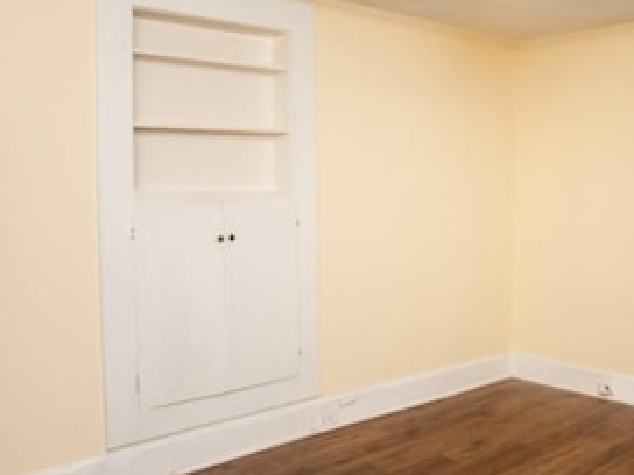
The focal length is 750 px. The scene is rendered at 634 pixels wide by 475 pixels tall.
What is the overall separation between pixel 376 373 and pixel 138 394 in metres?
1.42

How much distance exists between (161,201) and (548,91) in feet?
8.63

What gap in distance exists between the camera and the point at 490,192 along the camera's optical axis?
15.9 ft

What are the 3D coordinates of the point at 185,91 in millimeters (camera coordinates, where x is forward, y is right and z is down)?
(3665, -614, -696)

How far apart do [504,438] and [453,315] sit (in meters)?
1.03

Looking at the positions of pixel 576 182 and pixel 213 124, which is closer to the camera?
pixel 213 124

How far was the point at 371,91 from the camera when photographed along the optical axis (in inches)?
165

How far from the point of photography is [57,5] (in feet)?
10.3

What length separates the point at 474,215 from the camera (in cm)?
477

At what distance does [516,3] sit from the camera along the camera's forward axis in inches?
151

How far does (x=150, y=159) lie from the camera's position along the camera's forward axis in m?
3.58

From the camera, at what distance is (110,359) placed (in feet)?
10.9

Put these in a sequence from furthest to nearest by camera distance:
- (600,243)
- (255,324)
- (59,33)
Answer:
(600,243), (255,324), (59,33)

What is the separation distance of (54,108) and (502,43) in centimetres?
293

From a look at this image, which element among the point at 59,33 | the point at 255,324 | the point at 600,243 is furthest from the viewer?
the point at 600,243

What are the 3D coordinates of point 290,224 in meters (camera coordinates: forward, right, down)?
(3.87, -0.12, -0.07)

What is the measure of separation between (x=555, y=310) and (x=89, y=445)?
2.92 metres

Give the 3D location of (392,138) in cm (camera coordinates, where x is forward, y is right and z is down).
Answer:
(430, 45, -57)

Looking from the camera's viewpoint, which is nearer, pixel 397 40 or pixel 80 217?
pixel 80 217

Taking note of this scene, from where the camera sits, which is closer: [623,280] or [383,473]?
[383,473]

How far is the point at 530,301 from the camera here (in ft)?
16.1

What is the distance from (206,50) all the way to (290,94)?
1.51 feet

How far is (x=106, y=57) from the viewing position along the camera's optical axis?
129 inches
